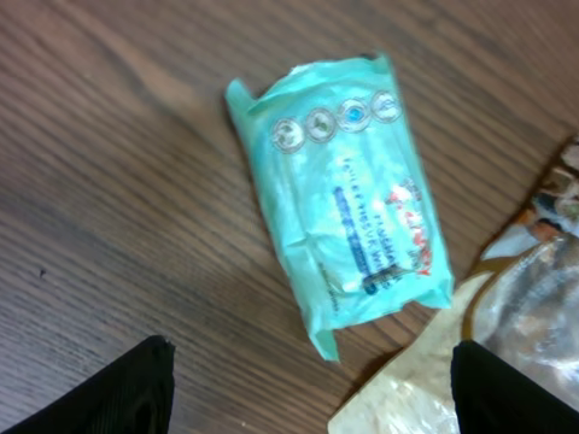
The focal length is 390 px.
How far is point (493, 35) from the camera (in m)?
0.209
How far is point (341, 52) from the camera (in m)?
0.185
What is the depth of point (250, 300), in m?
0.184
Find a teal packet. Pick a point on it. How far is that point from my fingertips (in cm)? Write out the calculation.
Where the fingertips would meet: at (321, 359), depth ≈ 9.5 cm
Teal packet: at (348, 211), depth ≈ 16.7 cm
Ahead = object depth - fingertip depth = 16.7 - 9.5 = 7.2 cm
Right of the fingertips ≈ 1.1 cm
Down from the fingertips ≈ -3.6 cm
Total distance = √(ahead² + right² + down²) = √(7.2² + 1.1² + (-3.6)²) = 8.1 cm
